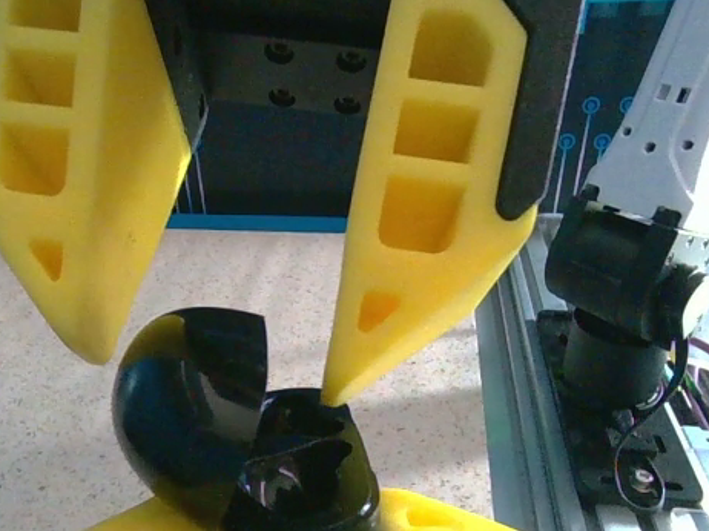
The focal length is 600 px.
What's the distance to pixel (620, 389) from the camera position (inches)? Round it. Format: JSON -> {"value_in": 16}
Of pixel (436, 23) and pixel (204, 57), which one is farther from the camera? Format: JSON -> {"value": "pixel (204, 57)"}
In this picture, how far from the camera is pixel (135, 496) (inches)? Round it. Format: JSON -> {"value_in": 14}
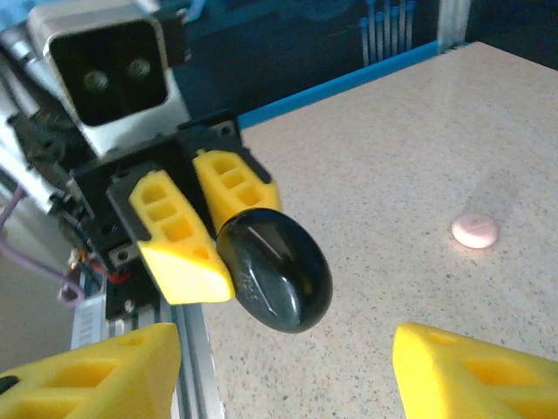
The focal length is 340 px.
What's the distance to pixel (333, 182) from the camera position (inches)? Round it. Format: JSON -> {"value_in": 21}
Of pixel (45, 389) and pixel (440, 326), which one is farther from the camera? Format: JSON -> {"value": "pixel (440, 326)"}
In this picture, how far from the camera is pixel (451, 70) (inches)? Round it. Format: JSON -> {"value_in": 27}
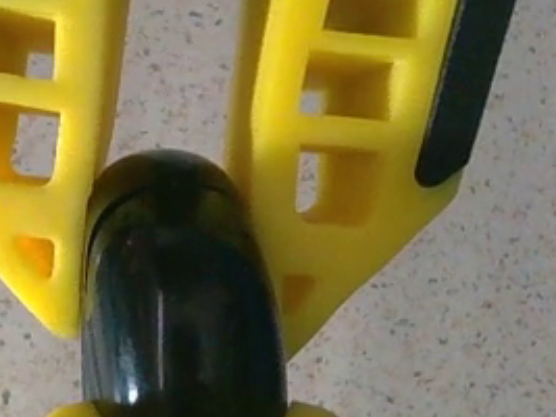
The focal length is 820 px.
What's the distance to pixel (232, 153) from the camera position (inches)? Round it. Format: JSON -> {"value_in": 4}
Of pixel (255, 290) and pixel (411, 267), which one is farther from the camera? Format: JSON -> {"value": "pixel (411, 267)"}
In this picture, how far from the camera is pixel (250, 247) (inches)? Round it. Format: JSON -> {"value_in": 4}
